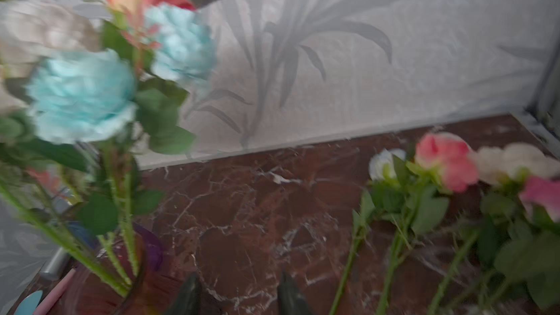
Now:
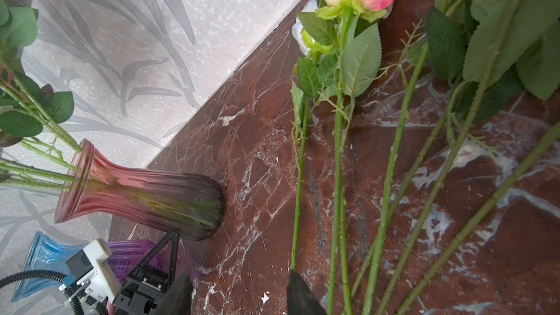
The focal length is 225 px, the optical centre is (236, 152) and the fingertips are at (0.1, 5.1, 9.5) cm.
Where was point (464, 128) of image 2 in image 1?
[490, 300]
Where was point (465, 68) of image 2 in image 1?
[496, 261]
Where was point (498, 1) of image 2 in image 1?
[527, 236]
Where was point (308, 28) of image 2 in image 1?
[396, 169]
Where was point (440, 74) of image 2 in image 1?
[479, 255]
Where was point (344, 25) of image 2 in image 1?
[422, 182]
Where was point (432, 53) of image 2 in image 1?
[480, 241]
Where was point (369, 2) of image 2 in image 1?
[445, 181]
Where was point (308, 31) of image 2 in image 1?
[396, 170]
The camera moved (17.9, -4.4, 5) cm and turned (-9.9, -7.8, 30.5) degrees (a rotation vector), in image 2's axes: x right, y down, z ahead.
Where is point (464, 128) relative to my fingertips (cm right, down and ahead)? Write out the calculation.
Match in image 1: (490, 300)
Lens distortion: small
With the camera's turn undone = (490, 300) rotated by (9.9, 7.8, -30.5) degrees = (596, 101)
Parallax in x = 596 - 464 = 132 px
Pixels from centre = 596 - 236 = 360 px
Depth = (focal length * move right - pixels from centre * move ahead) / parallax = (225 * 17.9 - 360 * 5) / 132 = (4027.5 - 1800) / 132 = 2227.5 / 132 = 16.9 cm
Right of the camera = (x - centre x) * depth / focal length = (464 - 236) * 16.9 / 225 = 17.1 cm
Down from the camera = (y - centre y) * depth / focal length = (128 - 152) * 16.9 / 225 = -1.8 cm
Offset = (right, down, depth) - fingertips = (17.1, -1.8, 16.9) - (0.1, 5.1, 9.5) = (17.0, -6.9, 7.4) cm
Between the fingers? no
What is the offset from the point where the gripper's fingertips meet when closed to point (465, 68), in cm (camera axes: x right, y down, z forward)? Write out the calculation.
Match in image 1: (496, 261)
Lens distortion: small
With the camera's turn undone = (496, 261) rotated by (9.9, 7.8, -30.5) degrees = (590, 56)
Parallax in x = 590 - 465 = 125 px
Pixels from centre = 590 - 236 = 354 px
Depth = (focal length * move right - pixels from centre * move ahead) / parallax = (225 * 17.9 - 354 * 5) / 125 = (4027.5 - 1770) / 125 = 2257.5 / 125 = 18.1 cm
Right of the camera ~ 18.5 cm
Down from the camera ~ -6.3 cm
Offset = (right, down, depth) - fingertips = (18.5, -6.3, 18.1) - (0.1, 5.1, 9.5) = (18.4, -11.4, 8.6) cm
Between the fingers? no
